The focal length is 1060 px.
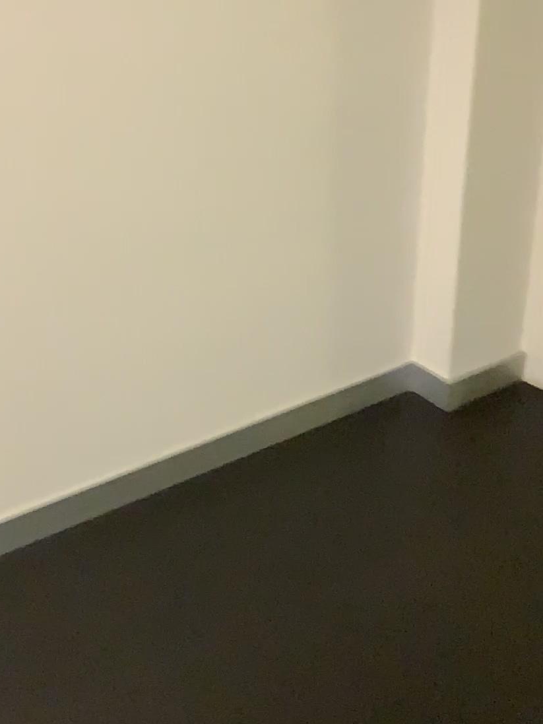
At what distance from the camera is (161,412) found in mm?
2285

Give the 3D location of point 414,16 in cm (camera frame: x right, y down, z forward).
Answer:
(30, -73, 222)

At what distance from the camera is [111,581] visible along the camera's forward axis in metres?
2.10

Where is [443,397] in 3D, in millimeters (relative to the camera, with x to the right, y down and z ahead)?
(422, 87, 2632)

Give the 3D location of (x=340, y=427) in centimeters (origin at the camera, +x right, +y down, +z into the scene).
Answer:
(16, 16, 256)

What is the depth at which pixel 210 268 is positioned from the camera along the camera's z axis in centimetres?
221

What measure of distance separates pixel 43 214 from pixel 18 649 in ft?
2.63

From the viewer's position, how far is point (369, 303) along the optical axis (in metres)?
2.54

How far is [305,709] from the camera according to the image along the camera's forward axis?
5.98 ft

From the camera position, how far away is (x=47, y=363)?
2.06m

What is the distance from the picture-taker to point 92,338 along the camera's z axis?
82.7 inches

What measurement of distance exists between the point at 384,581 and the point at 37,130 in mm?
1082

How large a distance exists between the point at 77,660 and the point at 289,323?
0.89 metres

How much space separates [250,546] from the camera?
7.21ft

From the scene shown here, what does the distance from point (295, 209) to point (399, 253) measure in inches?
13.9

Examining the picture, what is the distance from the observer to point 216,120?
2060 millimetres
